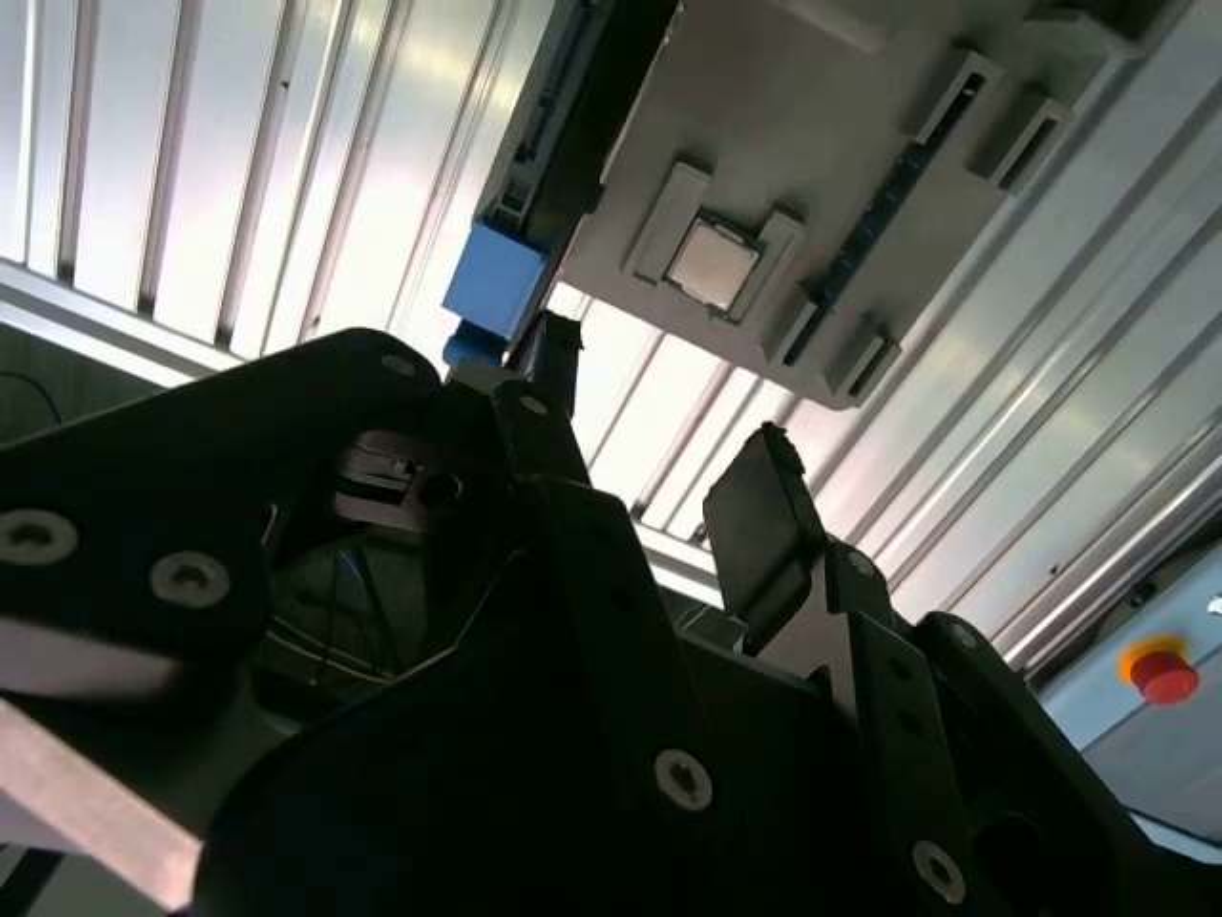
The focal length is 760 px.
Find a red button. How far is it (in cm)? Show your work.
Pixel: (1165, 679)
Endpoints: (1148, 654), (1181, 700)
Size in pixels = √((1181 − 1148)² + (700 − 654)²) = 57 px
Physical size ≈ 2.9 cm
Distance = focal length × physical size / size in pixels = 760 × 2.9 / 57 = 38.7 cm
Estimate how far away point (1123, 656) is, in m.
0.419
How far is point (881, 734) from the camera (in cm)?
8.0
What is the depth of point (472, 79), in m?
0.321
